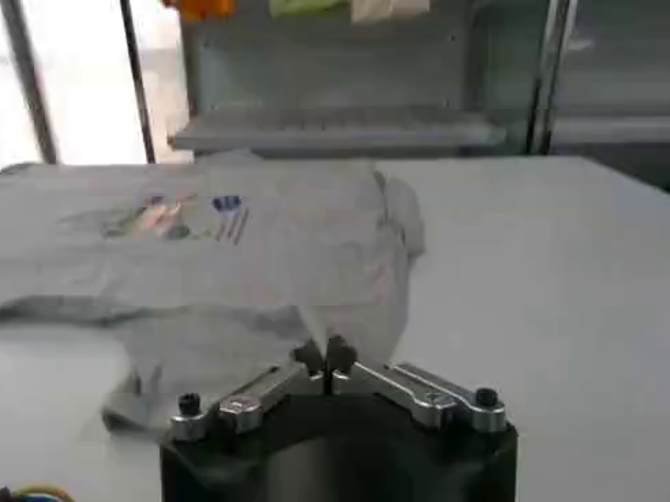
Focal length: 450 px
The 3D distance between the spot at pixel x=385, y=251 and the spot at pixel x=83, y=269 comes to 26 centimetres.
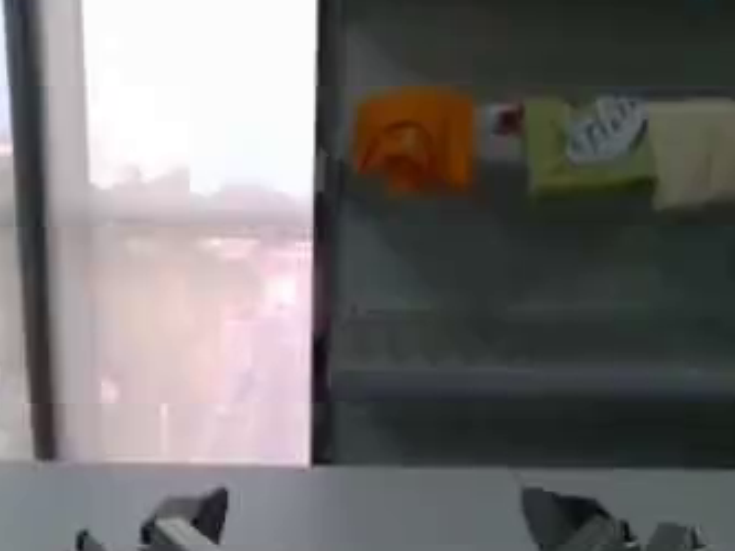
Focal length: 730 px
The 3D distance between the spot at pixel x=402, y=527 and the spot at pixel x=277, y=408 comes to 127 centimetres.
